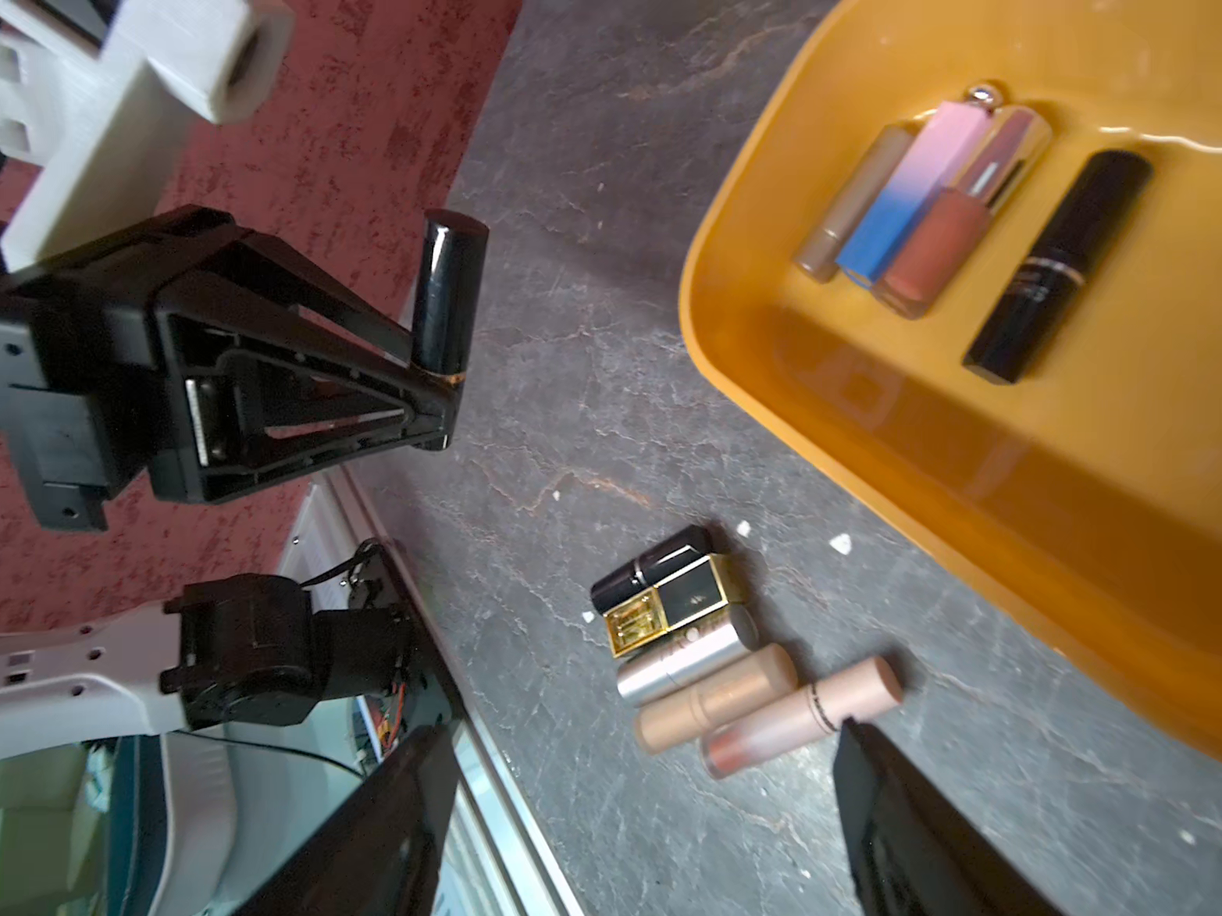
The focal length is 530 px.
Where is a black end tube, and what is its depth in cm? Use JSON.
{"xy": [447, 297], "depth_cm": 17.1}
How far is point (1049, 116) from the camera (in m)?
0.202
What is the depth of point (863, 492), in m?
0.165
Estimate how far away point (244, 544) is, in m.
0.642
